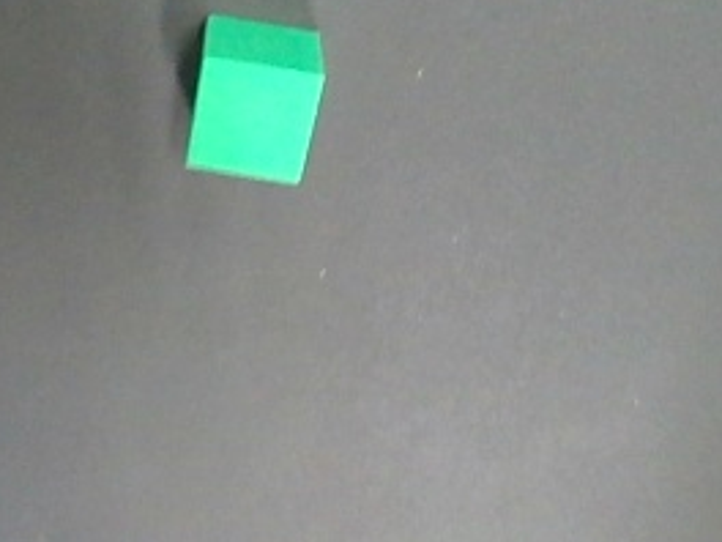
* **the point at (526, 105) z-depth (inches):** 14.1
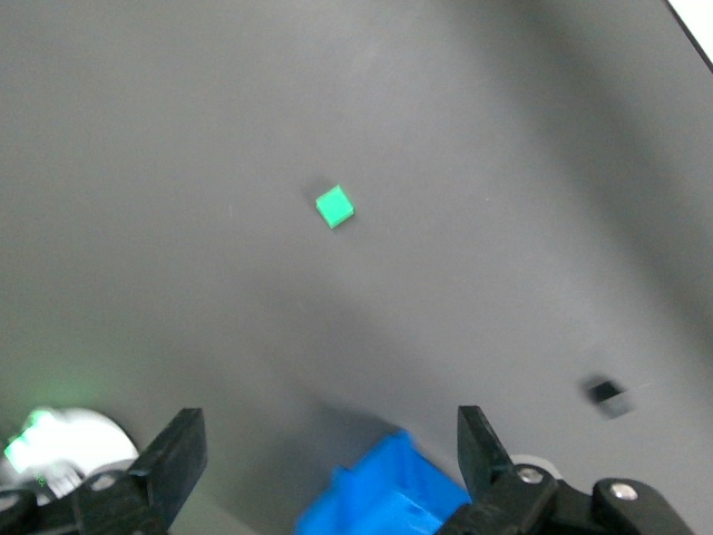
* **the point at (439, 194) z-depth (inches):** 22.4
